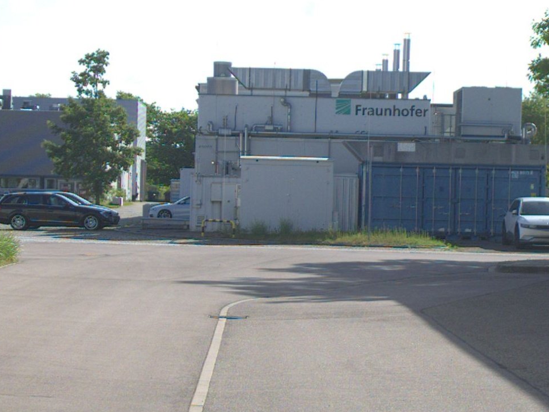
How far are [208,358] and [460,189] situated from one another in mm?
47933

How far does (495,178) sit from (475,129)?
605 centimetres

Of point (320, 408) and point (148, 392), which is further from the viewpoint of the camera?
point (148, 392)

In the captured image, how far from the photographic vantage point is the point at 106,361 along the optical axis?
17490 mm

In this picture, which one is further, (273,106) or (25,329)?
(273,106)

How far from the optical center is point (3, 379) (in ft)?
49.5

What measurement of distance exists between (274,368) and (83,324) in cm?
509

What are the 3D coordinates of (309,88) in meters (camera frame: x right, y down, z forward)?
(1.43, -4.68, 77.85)

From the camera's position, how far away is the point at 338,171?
213 feet

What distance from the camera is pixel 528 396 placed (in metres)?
14.5

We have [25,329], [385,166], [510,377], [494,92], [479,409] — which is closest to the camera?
[479,409]

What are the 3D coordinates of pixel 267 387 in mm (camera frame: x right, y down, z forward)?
(-52, 1441, 15555)

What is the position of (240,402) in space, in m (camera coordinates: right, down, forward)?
(-0.25, 1.44, 14.29)

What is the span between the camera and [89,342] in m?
19.5

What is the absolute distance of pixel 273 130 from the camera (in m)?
71.7

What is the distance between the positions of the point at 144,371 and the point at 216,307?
33.5ft

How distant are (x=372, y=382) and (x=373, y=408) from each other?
2.11 meters

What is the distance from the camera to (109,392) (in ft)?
48.2

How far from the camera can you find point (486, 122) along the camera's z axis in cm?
7123

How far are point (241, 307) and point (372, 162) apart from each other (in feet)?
147

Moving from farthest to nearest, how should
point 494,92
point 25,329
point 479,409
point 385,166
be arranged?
point 494,92
point 385,166
point 25,329
point 479,409

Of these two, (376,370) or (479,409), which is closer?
(479,409)

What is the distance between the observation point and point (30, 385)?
14786 millimetres
